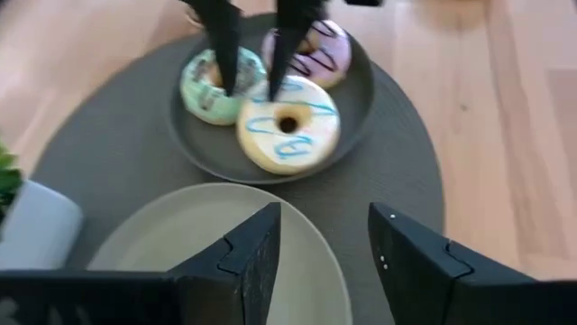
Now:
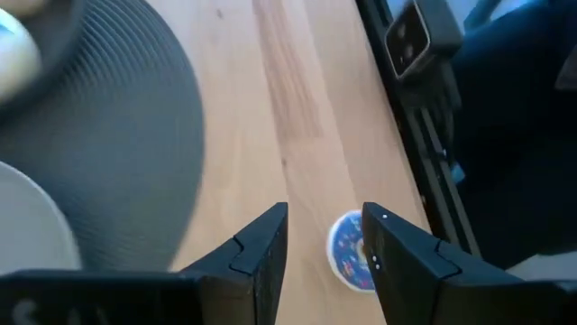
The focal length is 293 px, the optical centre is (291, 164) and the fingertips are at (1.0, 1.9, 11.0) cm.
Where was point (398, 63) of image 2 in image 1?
out of view
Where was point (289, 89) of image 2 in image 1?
[532, 198]
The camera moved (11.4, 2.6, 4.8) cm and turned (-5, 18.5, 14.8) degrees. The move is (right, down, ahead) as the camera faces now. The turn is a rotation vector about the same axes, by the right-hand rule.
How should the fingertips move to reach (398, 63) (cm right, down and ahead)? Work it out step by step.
Match in image 1: out of view, so can't triangulate
Estimated depth ~ 23.2 cm
Right of the camera ~ 8.6 cm
Down from the camera ~ -8.1 cm
Offset = (right, down, depth) - fingertips = (8.6, -8.1, 23.2) - (1.0, 1.9, 11.0) = (7.6, -10.0, 12.2) cm
Would the fingertips close on that exact spot? no
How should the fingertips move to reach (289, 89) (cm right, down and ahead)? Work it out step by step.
Match in image 1: (532, 198)
Lens distortion: small
With the camera's turn undone = (532, 198) rotated by (5, -18.5, -14.8) degrees = (402, 128)
Parallax in x = 402 - 289 = 113 px
Pixels from centre = 402 - 291 = 111 px
Depth = (focal length * move right - pixels from centre * move ahead) / parallax = (293 * 11.4 - 111 * 4.8) / 113 = (3340.2 - 532.8) / 113 = 2807.4 / 113 = 24.8 cm
Right of the camera = (x - centre x) * depth / focal length = (289 - 291) * 24.8 / 293 = -0.2 cm
Down from the camera = (y - centre y) * depth / focal length = (89 - 164) * 24.8 / 293 = -6.3 cm
Offset = (right, down, depth) - fingertips = (-0.2, -6.3, 24.8) - (1.0, 1.9, 11.0) = (-1.2, -8.2, 13.8) cm
Would the fingertips close on that exact spot? no
